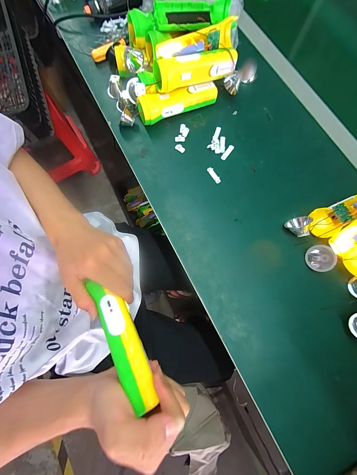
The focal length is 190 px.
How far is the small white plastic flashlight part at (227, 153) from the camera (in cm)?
39.3
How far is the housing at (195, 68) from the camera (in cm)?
36.4
